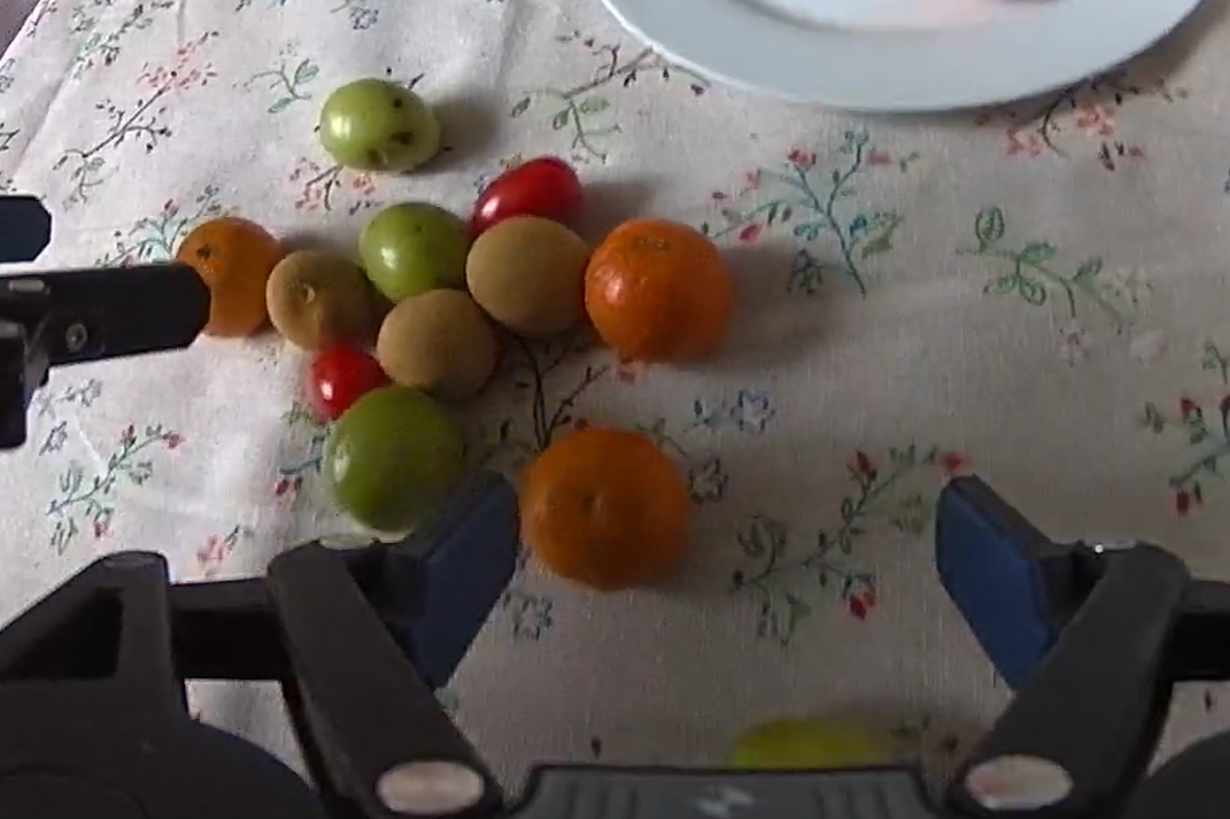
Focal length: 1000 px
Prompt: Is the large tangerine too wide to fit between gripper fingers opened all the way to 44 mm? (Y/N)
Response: N

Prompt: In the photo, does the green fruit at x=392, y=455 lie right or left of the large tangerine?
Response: left

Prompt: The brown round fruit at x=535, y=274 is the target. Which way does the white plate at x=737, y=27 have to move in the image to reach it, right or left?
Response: left

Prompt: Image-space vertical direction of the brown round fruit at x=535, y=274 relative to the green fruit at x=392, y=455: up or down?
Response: up

